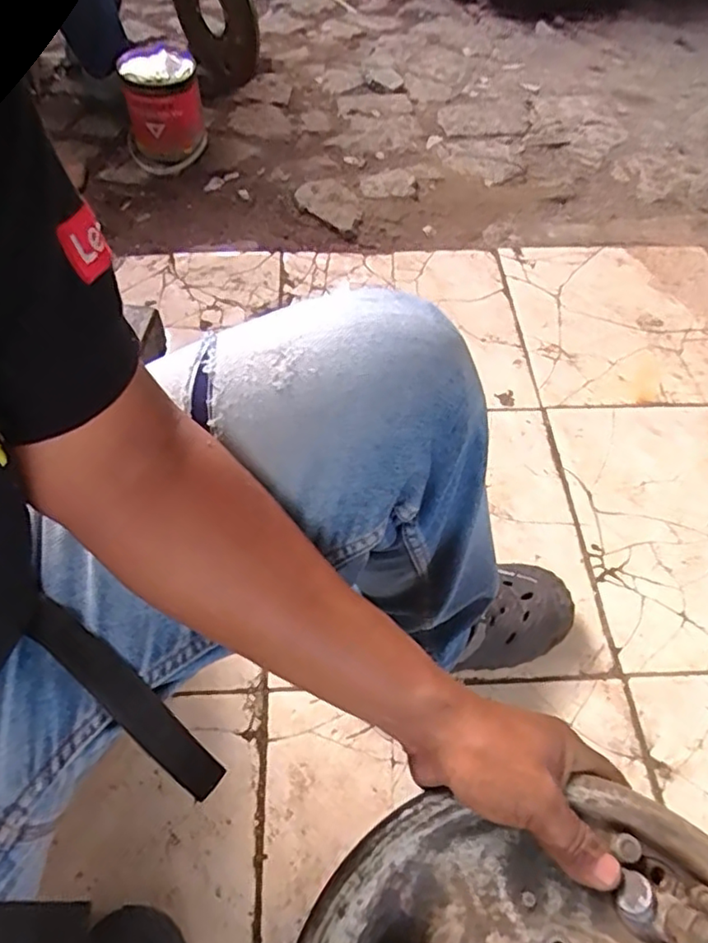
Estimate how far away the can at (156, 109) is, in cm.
123.4
